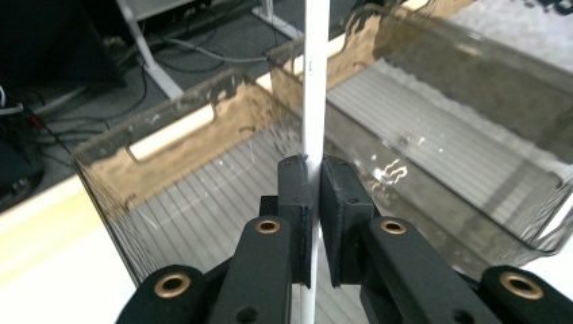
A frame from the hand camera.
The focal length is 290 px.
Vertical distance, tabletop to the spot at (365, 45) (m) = 0.018
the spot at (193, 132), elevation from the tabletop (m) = 0.033
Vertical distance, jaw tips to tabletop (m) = 0.147
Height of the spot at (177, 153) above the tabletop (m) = 0.022
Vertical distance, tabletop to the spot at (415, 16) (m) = 0.066
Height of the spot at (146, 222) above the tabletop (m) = 0.000
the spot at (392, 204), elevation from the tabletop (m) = 0.064
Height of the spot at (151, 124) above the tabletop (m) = 0.061
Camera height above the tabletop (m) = 0.246
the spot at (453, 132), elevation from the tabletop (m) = 0.000
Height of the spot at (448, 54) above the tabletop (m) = 0.049
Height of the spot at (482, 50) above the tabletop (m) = 0.064
